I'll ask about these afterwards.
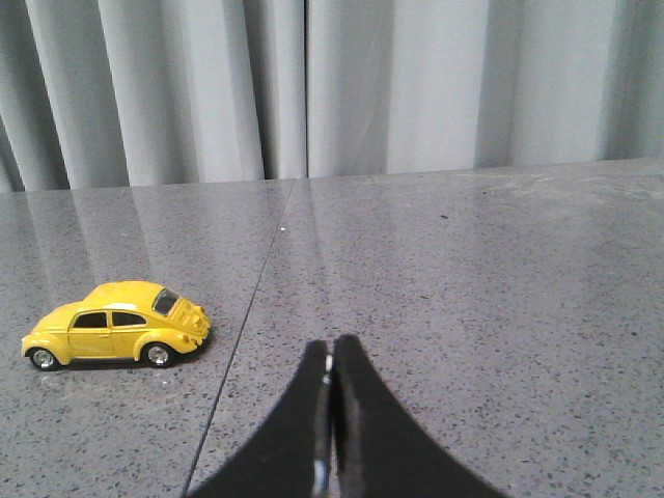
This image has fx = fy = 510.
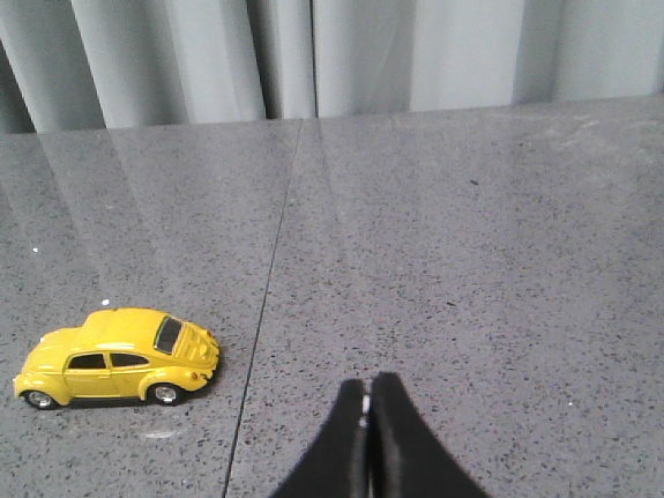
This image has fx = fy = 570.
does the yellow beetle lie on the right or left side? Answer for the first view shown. left
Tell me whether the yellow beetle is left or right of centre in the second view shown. left
